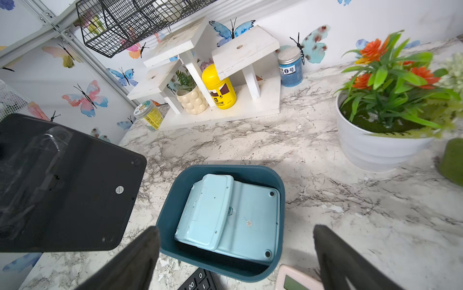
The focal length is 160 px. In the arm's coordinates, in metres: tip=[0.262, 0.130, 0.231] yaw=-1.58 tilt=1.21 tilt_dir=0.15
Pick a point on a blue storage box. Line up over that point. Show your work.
Blue storage box: pixel (216, 265)
Spot straight below the gripper: (283, 272)
Error right in the picture ≈ -0.102 m
Error up in the picture ≈ 0.010 m
Picture right, in the arm's axes = (cos(yaw), sin(yaw)) = (cos(-1.58), sin(-1.58)) = (-0.009, -1.000)
Picture up, in the arm's axes = (-sin(yaw), cos(yaw)) = (1.000, -0.009)
Move = error right × picture right + error up × picture up = -0.102 × (-0.009, -1.000) + 0.010 × (1.000, -0.009) = (0.011, 0.102) m
New position = tip + move = (0.262, 0.130) + (0.011, 0.102) = (0.273, 0.232) m
Distance to move = √(0.011² + 0.102²) = 0.103 m
Already lined up (within 0.02 m)? 0.103 ≥ 0.02, so no
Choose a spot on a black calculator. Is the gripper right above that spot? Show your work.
Black calculator: pixel (201, 274)
Spot straight below the gripper: (283, 272)
Error right in the picture ≈ -0.146 m
Error up in the picture ≈ 0.002 m
Picture right, in the arm's axes = (cos(yaw), sin(yaw)) = (cos(-1.58), sin(-1.58)) = (-0.009, -1.000)
Picture up, in the arm's axes = (-sin(yaw), cos(yaw)) = (1.000, -0.009)
Move = error right × picture right + error up × picture up = -0.146 × (-0.009, -1.000) + 0.002 × (1.000, -0.009) = (0.003, 0.146) m
New position = tip + move = (0.262, 0.130) + (0.003, 0.146) = (0.265, 0.276) m
Distance to move = √(0.003² + 0.146²) = 0.146 m
Lined up (within 0.02 m)? 0.146 ≥ 0.02, so no
